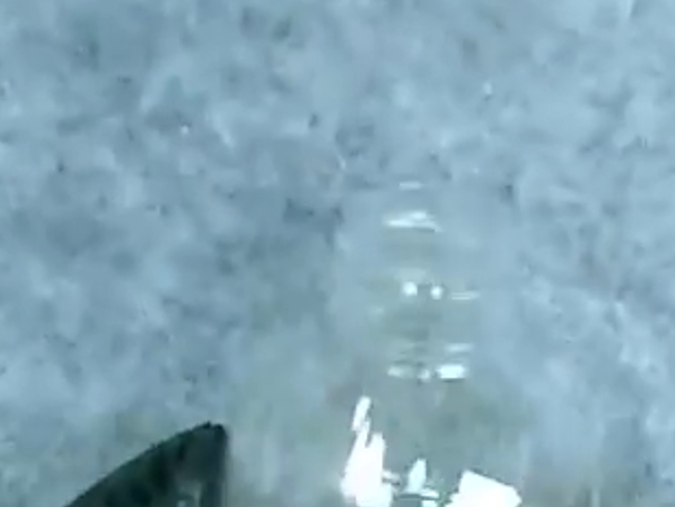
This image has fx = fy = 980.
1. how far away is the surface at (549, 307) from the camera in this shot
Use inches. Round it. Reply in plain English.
The surface at (549, 307) is at a depth of 5 inches.
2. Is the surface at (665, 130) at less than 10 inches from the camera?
yes
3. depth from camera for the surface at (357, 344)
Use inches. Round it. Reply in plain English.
Measured from the camera, the surface at (357, 344) is 5 inches away.
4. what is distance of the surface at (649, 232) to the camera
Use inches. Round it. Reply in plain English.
Seen from the camera, the surface at (649, 232) lies at a depth of 5 inches.
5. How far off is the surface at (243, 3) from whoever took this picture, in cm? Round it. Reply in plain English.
Looking through the camera, the surface at (243, 3) is about 11 centimeters away.
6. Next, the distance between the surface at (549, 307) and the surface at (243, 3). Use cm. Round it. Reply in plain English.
Measured in 3D, the distance from the surface at (549, 307) to the surface at (243, 3) is 5 centimeters.
